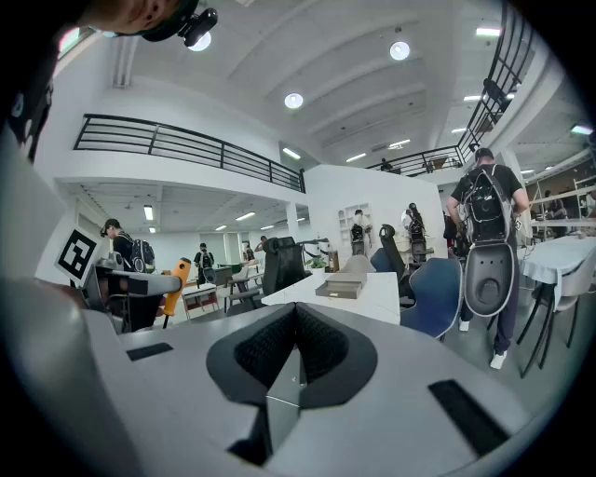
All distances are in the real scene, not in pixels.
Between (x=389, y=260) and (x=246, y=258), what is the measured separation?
24.397ft

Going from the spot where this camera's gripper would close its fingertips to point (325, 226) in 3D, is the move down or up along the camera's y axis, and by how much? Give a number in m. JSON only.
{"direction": "up", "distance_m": 0.338}

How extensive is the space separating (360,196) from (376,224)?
0.915m

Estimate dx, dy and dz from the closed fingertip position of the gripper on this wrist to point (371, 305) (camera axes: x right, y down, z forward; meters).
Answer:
(0.331, 0.258, 0.447)

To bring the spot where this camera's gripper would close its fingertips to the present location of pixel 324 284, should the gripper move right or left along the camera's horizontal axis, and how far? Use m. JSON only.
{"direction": "right", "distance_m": 0.171}

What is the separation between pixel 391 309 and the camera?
0.474 meters

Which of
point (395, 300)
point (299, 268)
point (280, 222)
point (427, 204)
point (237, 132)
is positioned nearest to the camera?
point (395, 300)

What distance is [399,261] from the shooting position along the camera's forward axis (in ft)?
4.606

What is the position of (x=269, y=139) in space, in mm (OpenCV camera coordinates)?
(-976, -3210, 4092)

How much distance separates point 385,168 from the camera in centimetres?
473.2

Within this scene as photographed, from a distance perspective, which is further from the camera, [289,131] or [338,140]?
[338,140]

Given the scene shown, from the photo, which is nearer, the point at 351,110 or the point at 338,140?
the point at 351,110

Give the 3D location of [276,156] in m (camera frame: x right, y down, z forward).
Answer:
(-0.764, -2.637, 4.314)

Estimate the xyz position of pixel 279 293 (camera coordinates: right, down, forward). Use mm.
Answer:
(-129, 385, 902)

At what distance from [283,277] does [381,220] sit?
297.5cm

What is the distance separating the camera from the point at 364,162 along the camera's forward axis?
22.622 ft

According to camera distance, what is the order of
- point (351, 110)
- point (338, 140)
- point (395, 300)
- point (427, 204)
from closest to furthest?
1. point (395, 300)
2. point (427, 204)
3. point (351, 110)
4. point (338, 140)

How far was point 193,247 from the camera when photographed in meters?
6.237

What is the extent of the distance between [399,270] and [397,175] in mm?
3156

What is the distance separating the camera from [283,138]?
443.1 centimetres

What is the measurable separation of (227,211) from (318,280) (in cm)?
462.5

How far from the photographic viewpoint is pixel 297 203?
178.60 inches

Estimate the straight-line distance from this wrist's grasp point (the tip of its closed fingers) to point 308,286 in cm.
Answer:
92.6

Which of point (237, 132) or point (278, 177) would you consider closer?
point (237, 132)

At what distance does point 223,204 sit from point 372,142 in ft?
23.939

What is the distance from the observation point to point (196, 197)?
315.8 cm

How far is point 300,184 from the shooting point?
5020mm
